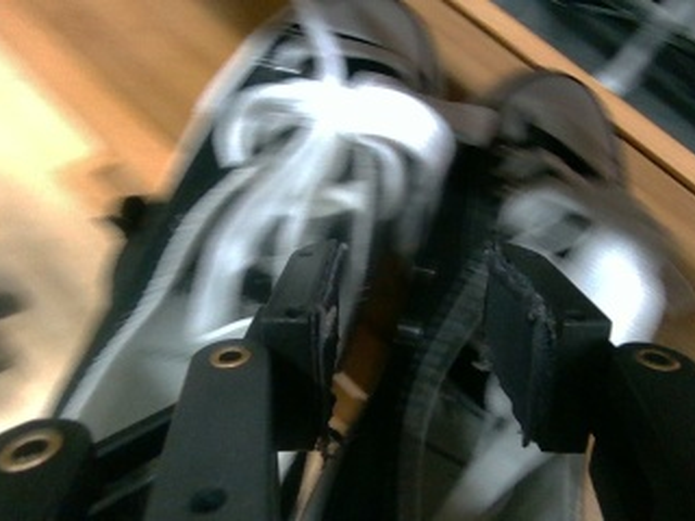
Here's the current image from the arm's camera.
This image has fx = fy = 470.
[INFO] extra camera distance the surface at [16, 126] compared to the surface at [667, 168] (millimetres): 162
[INFO] the surface at [77, 105] depth value (millimetres): 207
[INFO] depth at the surface at [683, 233] (millimetres): 234
[INFO] the surface at [116, 72] distance from lens (millimetres): 219
[INFO] real distance the surface at [3, 411] to the surface at [667, 168] (millimetres): 431
[INFO] the surface at [3, 411] range from camera (millimetres): 317
